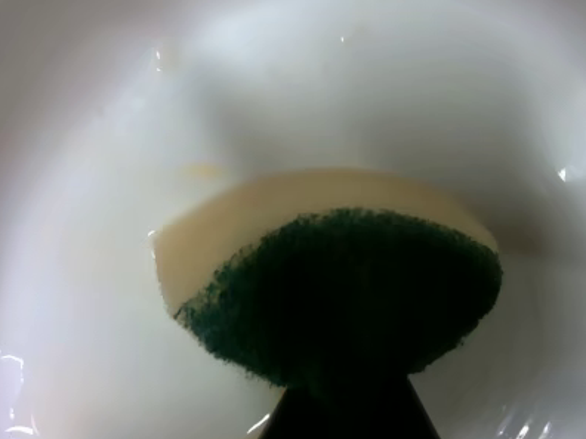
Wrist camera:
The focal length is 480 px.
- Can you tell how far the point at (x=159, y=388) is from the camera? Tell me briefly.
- Roughly 9.6 centimetres from the viewpoint.
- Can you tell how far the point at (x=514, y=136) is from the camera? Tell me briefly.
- Roughly 10.4 centimetres from the viewpoint.
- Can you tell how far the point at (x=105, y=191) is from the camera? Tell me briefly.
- Roughly 8.8 centimetres from the viewpoint.
